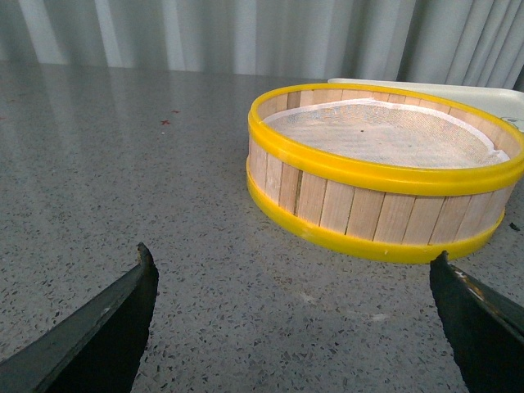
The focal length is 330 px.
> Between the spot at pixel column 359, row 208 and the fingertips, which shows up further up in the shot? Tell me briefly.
In the shot, the spot at pixel column 359, row 208 appears further up.
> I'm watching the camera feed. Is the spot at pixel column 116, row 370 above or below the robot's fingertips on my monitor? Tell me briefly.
In the image, the spot at pixel column 116, row 370 is below the robot's fingertips.
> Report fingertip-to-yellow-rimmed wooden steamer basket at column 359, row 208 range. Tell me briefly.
0.113 m away.
